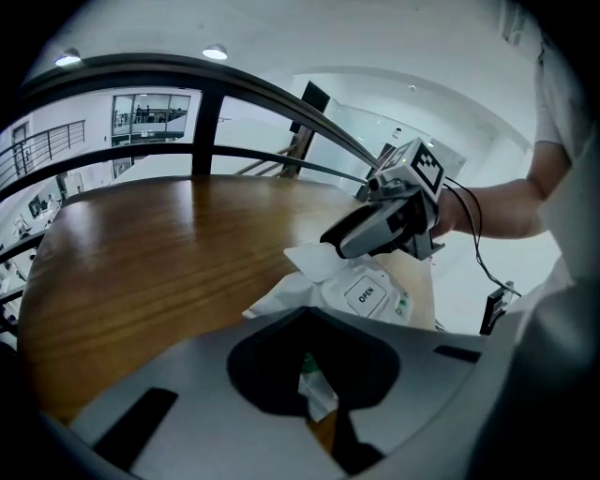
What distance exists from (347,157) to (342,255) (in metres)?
3.785

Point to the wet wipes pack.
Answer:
(366,295)

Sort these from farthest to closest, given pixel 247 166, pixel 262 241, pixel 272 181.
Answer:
1. pixel 247 166
2. pixel 272 181
3. pixel 262 241

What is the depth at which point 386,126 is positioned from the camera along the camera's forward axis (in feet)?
7.988

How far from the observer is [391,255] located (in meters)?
0.346

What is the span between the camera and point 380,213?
0.485 ft

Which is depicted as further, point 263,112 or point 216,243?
point 263,112

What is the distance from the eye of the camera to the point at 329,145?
332.3cm

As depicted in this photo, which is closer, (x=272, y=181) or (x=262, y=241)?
(x=262, y=241)

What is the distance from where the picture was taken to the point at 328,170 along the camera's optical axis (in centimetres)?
79.9

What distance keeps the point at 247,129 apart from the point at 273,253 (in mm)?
2028

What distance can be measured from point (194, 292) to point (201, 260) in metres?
0.042

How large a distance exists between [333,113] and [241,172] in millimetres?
3237

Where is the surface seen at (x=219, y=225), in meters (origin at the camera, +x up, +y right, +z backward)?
(0.022, -0.126, -0.200)

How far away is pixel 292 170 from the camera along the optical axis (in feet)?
7.825

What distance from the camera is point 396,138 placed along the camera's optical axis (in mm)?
1092

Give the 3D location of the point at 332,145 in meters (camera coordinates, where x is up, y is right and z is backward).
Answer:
(2.452, 0.783, -3.276)

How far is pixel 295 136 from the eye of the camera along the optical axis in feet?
6.720
